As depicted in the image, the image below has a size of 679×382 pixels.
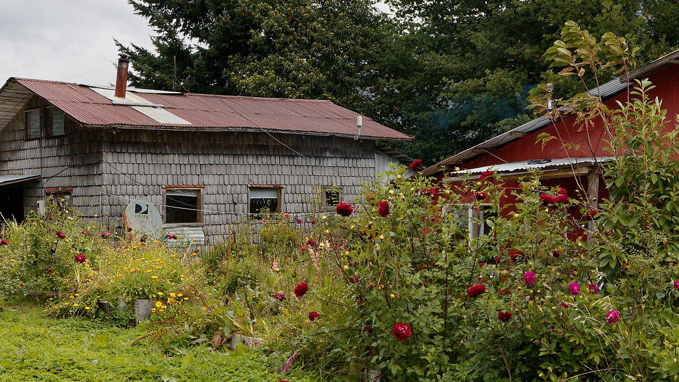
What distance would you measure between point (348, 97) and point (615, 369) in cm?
2425

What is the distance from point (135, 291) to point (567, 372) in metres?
6.48

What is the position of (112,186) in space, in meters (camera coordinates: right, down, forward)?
(-4.75, -0.09, 15.58)

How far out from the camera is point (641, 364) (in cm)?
446

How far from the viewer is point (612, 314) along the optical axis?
177 inches

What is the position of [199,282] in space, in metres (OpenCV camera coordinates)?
(-1.78, 1.17, 9.38)

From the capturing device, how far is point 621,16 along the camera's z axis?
1987cm

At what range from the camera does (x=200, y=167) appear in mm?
16834

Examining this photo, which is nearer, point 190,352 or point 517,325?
point 517,325

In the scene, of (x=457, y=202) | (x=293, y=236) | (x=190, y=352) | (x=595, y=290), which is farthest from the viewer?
(x=293, y=236)

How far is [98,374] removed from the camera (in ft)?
20.5

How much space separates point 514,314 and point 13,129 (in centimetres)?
1694

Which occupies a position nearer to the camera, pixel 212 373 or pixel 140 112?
pixel 212 373

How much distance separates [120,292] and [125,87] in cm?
906

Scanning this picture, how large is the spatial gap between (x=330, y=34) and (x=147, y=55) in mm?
9193

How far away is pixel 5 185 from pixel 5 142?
1.85 m

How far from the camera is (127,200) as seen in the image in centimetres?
1578

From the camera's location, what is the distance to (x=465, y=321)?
5.31 meters

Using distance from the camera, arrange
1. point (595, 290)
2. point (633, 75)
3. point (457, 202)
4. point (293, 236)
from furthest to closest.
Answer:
point (293, 236), point (633, 75), point (457, 202), point (595, 290)

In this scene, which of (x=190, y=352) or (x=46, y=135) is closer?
(x=190, y=352)

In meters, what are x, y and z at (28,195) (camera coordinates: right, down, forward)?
(-7.57, 0.11, 18.30)

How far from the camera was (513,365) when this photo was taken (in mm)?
5135

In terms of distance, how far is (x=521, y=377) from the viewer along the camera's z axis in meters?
5.14
